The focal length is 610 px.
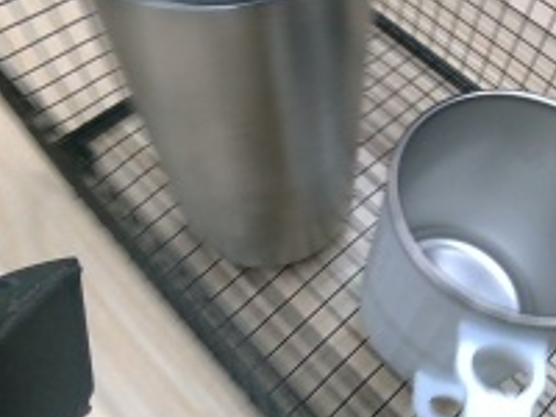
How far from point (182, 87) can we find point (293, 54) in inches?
1.31

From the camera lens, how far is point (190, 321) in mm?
281

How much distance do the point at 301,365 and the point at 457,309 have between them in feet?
0.405

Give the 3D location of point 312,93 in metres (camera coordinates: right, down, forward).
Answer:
(0.011, -0.035, 0.185)

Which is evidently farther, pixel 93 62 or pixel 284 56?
pixel 93 62

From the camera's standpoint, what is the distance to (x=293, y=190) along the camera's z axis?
0.227 metres

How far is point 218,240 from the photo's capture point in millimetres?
270

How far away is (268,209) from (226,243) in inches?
1.59

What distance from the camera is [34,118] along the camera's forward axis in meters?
0.302

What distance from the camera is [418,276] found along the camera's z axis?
0.170 m

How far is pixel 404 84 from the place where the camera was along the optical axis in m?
0.354

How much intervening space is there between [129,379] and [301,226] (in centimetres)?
10.6

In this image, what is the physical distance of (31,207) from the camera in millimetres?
323

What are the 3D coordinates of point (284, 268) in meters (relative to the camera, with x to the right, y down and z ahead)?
(0.004, 0.030, 0.298)

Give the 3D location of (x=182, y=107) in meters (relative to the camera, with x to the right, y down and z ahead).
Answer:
(-0.028, -0.030, 0.185)

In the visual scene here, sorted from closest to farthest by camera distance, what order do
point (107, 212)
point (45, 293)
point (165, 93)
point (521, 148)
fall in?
point (45, 293), point (165, 93), point (521, 148), point (107, 212)

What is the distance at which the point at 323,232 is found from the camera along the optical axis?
27.2 centimetres

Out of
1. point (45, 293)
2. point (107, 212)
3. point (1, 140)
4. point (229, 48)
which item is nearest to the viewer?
point (45, 293)

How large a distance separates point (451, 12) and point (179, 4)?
278 mm

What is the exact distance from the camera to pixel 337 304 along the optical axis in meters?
0.288

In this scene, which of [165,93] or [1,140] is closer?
[165,93]

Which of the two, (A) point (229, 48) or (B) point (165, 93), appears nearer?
(A) point (229, 48)

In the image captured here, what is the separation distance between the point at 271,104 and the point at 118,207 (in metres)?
0.163
